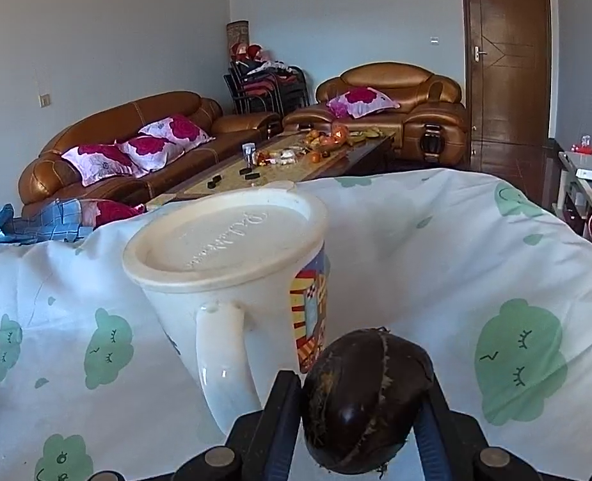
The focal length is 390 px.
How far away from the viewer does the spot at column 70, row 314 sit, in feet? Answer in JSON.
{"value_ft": 0.9}
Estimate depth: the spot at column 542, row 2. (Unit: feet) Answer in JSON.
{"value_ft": 9.2}
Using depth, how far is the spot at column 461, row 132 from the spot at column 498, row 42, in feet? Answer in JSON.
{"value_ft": 4.6}
